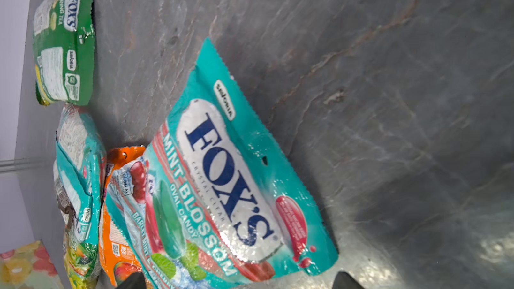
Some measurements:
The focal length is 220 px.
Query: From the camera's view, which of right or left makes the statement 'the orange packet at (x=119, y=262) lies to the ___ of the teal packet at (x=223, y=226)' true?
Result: left
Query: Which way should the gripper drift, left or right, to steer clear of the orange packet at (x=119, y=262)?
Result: right
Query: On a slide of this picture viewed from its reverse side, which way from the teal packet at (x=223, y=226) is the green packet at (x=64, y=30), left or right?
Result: right
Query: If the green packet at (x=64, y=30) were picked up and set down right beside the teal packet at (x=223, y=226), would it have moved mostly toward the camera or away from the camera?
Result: toward the camera
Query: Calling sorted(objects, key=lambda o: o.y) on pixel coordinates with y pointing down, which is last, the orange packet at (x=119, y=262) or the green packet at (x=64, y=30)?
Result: the orange packet
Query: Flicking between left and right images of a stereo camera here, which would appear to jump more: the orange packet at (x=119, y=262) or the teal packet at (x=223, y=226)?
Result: the teal packet
